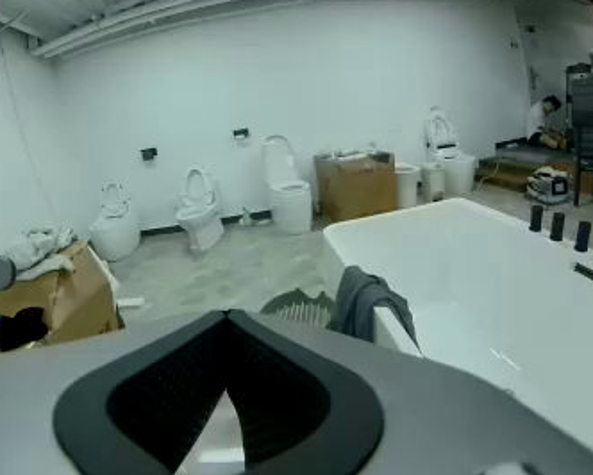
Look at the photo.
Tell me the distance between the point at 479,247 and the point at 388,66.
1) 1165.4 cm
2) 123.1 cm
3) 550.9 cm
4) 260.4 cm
4)
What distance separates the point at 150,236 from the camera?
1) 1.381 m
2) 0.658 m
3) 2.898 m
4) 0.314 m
3)
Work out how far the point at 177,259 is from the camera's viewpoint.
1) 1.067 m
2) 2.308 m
2)
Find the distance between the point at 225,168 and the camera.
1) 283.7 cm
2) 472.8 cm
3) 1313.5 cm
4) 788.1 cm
1)
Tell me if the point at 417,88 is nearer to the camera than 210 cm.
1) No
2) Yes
1)
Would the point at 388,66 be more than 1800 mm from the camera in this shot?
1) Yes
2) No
1)
